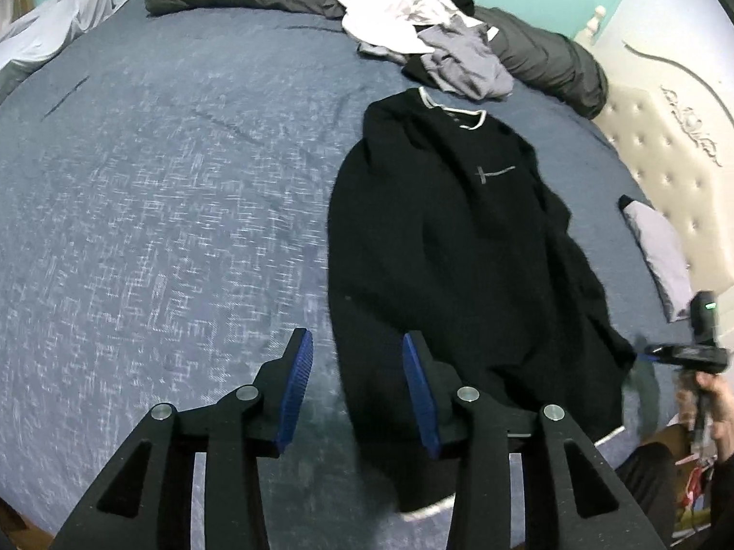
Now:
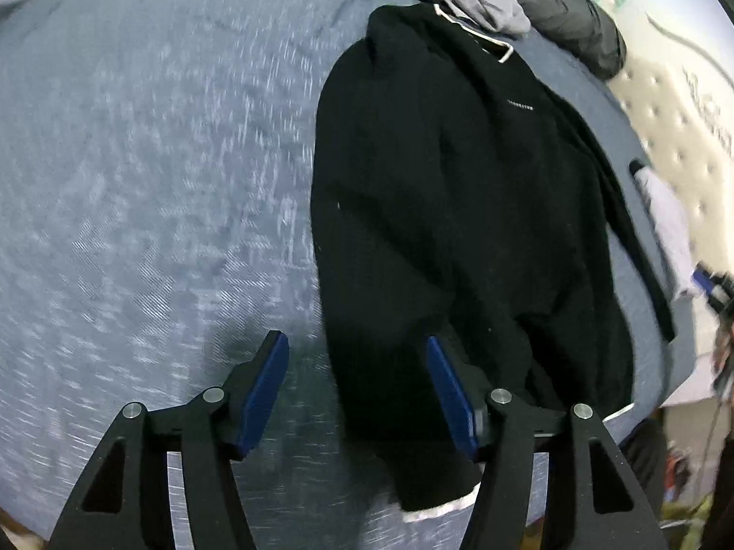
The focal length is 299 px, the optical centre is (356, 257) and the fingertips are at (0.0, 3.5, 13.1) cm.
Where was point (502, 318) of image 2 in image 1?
[476, 372]
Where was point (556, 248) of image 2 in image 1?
[525, 309]
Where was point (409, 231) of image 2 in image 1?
[403, 315]
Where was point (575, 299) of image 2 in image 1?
[544, 348]
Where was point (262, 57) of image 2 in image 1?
[279, 169]
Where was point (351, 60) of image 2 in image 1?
[351, 165]
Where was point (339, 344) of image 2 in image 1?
[353, 397]
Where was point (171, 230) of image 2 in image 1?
[225, 319]
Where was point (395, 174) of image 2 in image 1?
[388, 272]
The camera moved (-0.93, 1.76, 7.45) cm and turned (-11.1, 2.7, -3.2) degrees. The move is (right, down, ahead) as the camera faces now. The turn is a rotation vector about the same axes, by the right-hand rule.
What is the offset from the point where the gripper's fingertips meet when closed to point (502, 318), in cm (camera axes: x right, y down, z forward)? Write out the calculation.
In image 1: (476, 372)
Lens distortion: large, but it mostly cancels out here
Corrected for the turn = (476, 372) rotated by (11.1, -2.7, 3.2) degrees = (449, 314)
Parallax in x = 449 - 502 = -53 px
Pixels from centre = 449 - 356 = 93 px
Depth = (focal length * move right - pixels from centre * move ahead) / parallax = (299 * (-0.93) - 93 * 7.45) / (-53) = (-278.07 - 692.85) / (-53) = -970.92 / (-53) = 18.3 cm
Right of the camera ≈ 10.0 cm
Down from the camera ≈ 4.2 cm
From the fingertips = (right, down, depth) - fingertips = (10.0, 4.2, 18.3) - (0.0, 3.5, 13.1) = (10.0, 0.7, 5.2) cm
Between the fingers? no
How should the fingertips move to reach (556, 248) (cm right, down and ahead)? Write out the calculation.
In image 1: (525, 309)
Lens distortion: too large to triangulate
Depth by eye ≈ 22.6 cm
Right of the camera ≈ 18.1 cm
Down from the camera ≈ -0.8 cm
From the fingertips = (right, down, depth) - fingertips = (18.1, -0.8, 22.6) - (0.0, 3.5, 13.1) = (18.1, -4.3, 9.5) cm
Between the fingers? no
